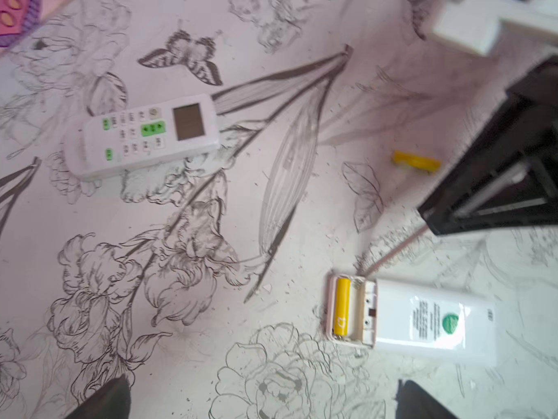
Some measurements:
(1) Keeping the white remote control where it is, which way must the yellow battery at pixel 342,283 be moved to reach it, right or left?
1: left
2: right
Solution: 1
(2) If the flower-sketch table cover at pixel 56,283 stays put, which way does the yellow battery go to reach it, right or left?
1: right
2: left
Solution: 2
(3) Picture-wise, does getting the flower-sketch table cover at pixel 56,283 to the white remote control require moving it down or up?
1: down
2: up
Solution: 2
